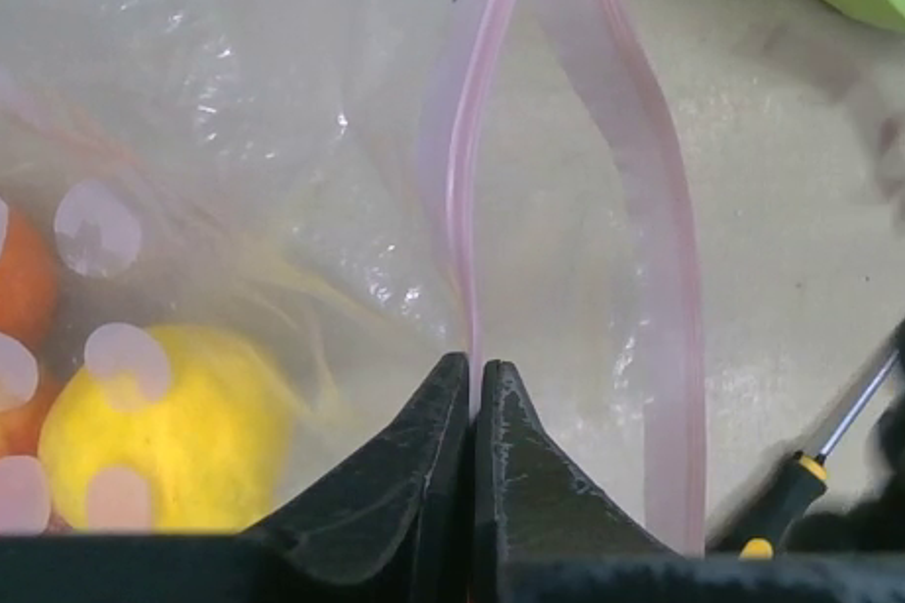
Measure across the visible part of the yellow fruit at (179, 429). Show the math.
Real size ≈ 7.1 cm
Edge pixels: (42, 429), (291, 429)
Apparent size = 291 - 42 = 249 px
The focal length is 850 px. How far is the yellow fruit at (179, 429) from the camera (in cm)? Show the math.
Distance from the camera = focal length · real size / apparent size = 850 · 7.1 / 249 = 24.2 cm
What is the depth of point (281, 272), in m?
0.317
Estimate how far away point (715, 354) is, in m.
0.374
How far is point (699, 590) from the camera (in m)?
0.032
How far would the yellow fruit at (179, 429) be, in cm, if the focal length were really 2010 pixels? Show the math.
Distance from the camera = focal length · real size / apparent size = 2010 · 7.1 / 249 = 57.3 cm
